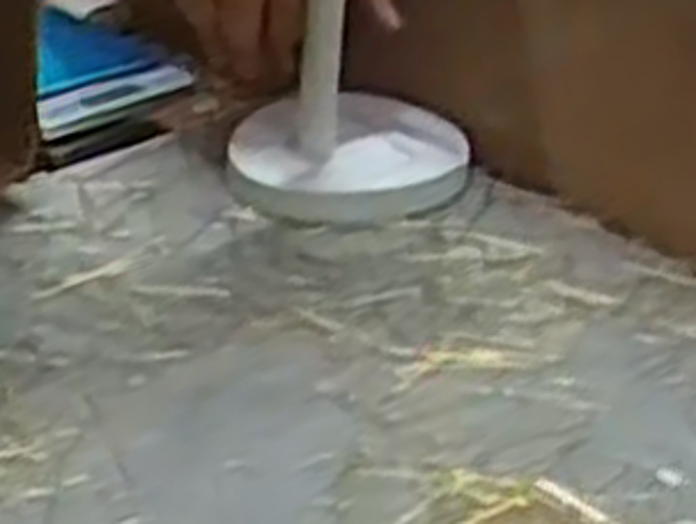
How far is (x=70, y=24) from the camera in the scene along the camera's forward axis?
114.9 centimetres

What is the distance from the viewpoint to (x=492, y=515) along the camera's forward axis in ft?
2.17

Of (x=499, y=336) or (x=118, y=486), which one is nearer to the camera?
(x=118, y=486)

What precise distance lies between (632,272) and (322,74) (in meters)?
0.18

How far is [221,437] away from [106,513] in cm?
6.7

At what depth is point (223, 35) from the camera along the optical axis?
36.11 inches

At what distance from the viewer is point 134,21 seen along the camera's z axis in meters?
1.18

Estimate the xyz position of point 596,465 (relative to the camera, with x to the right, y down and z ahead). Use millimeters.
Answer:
(95, 78, 703)

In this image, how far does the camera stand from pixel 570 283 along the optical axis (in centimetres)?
84.5

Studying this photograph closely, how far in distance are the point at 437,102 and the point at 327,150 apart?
11.6cm

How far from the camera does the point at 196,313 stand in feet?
2.56

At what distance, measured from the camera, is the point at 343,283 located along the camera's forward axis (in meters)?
0.82

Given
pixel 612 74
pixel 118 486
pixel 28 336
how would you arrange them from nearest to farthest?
pixel 118 486 < pixel 28 336 < pixel 612 74

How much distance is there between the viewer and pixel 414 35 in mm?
969

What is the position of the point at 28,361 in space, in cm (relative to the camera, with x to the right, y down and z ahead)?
(-13.3, 4.2, 73.4)

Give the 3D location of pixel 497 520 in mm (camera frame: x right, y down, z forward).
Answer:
(54, 94, 661)

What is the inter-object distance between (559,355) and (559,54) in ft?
0.69

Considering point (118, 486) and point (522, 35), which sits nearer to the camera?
point (118, 486)

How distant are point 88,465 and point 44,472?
17 millimetres

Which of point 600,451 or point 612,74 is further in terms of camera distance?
point 612,74

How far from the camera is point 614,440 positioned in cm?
71.9

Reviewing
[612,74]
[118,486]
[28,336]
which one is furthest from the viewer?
[612,74]

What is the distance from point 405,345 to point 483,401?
52 mm
